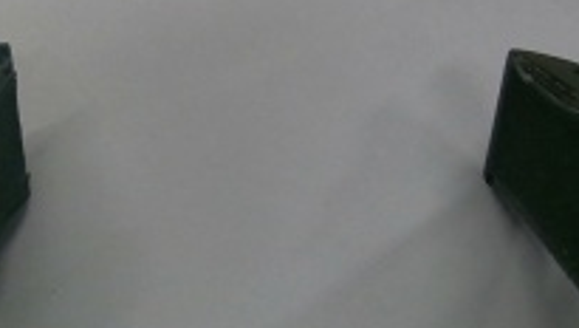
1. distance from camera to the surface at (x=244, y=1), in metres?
About 0.123 m.
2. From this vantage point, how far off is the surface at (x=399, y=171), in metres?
About 0.109 m.
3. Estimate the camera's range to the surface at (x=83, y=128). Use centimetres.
About 10.5 cm.
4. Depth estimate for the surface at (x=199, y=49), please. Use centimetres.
About 11.6 cm.
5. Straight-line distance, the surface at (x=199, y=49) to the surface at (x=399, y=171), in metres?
About 0.043 m.
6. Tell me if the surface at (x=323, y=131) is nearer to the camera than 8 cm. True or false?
False.
